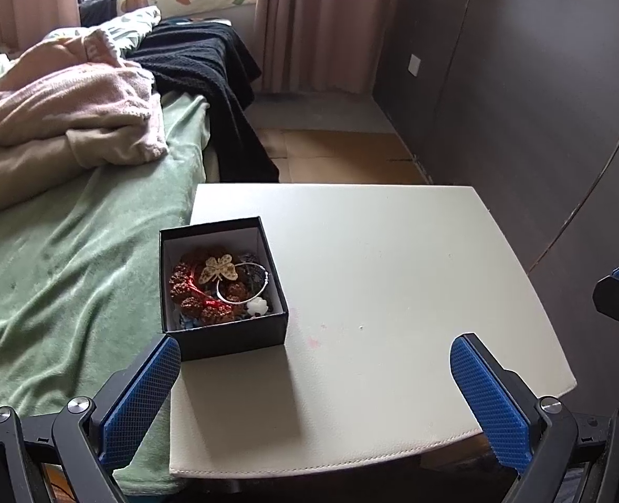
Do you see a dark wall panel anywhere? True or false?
true
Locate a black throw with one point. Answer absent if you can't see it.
column 205, row 70
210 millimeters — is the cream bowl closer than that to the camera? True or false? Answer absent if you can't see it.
absent
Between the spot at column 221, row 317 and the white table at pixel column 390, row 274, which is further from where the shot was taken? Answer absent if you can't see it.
the white table at pixel column 390, row 274
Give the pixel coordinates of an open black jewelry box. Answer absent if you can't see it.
column 227, row 338
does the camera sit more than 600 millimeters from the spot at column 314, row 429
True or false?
false
